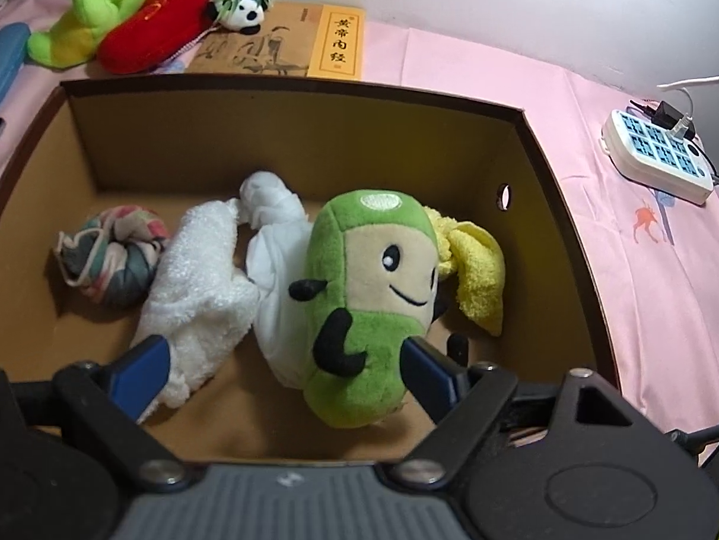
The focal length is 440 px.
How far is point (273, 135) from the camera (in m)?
0.298
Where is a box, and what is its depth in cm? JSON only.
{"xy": [168, 144], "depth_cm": 30.2}
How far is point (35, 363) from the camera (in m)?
0.242
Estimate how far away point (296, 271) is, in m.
0.259
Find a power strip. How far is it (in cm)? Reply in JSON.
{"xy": [643, 152], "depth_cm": 38.1}
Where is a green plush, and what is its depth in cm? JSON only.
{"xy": [369, 286], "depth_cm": 21.4}
